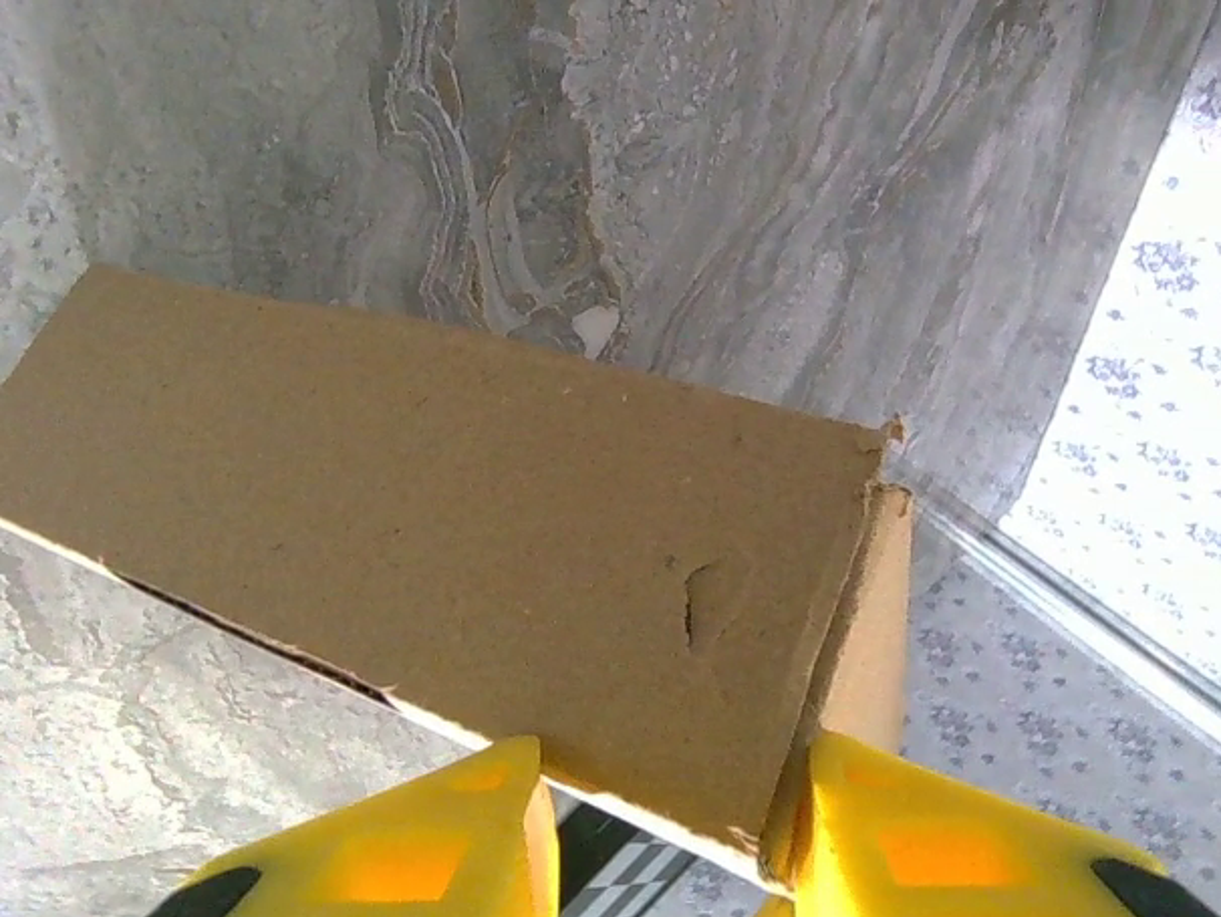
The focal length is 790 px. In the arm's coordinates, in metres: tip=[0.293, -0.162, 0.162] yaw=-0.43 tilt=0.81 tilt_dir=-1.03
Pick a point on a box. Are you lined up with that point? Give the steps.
Box: at (444, 504)
Where the gripper would land, going straight down: (665, 782)
Gap right in the image ≈ 0.001 m
Gap up in the image ≈ 0.008 m
Image right, in the arm's axes = (cos(yaw), sin(yaw)) = (cos(-0.43), sin(-0.43)) = (0.909, -0.417)
Image up, in the arm's axes = (-sin(yaw), cos(yaw)) = (0.417, 0.909)
Move = gap right · image right + gap up · image up = 0.001 · (0.909, -0.417) + 0.008 · (0.417, 0.909) = (0.004, 0.007) m
Goal = tip + move = (0.293, -0.162) + (0.004, 0.007) = (0.297, -0.155) m
Length of the move = √(0.004² + 0.007²) = 0.008 m
Lined up (within 0.02 m)? 0.008 < 0.02, so yes
